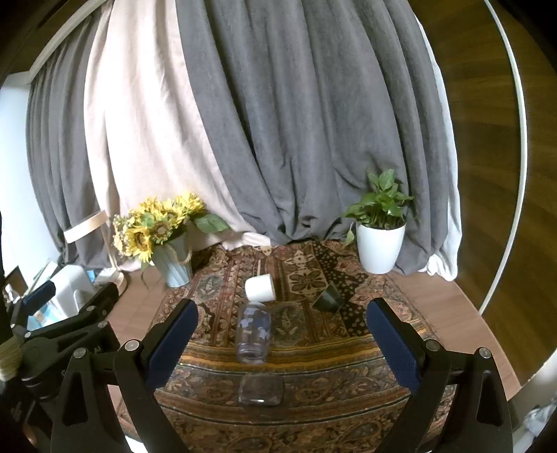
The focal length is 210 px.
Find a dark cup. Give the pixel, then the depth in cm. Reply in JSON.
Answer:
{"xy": [328, 298], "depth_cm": 44.4}

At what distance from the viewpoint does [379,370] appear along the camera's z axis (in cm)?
30.8

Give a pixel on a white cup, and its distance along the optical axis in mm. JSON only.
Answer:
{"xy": [260, 288], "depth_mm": 494}

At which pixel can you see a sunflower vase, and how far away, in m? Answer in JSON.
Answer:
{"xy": [174, 261], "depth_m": 0.560}

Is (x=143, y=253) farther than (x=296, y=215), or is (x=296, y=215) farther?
(x=296, y=215)

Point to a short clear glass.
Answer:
(261, 390)

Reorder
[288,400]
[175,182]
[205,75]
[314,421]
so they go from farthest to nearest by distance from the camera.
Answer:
[175,182], [205,75], [288,400], [314,421]

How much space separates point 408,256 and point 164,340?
612 mm

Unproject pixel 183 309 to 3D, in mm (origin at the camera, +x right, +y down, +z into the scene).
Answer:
(-48, 35, 94)

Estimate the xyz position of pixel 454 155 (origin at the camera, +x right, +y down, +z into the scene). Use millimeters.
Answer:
(454, -218, 391)

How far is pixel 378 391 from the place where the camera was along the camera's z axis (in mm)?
270

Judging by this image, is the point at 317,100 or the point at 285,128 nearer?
the point at 317,100

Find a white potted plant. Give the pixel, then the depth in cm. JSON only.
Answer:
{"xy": [380, 244], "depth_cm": 50.0}

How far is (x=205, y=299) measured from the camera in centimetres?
54.9

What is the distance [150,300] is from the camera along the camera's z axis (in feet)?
1.809

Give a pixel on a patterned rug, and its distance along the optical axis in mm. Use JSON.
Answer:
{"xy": [306, 348], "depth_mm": 383}

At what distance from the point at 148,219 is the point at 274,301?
15.19 inches

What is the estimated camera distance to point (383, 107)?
1.333 ft

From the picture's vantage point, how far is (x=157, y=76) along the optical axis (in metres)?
0.404

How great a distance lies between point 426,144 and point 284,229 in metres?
0.490

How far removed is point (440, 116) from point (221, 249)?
31.19 inches

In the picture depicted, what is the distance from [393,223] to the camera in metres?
0.495

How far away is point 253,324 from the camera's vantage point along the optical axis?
0.375 metres
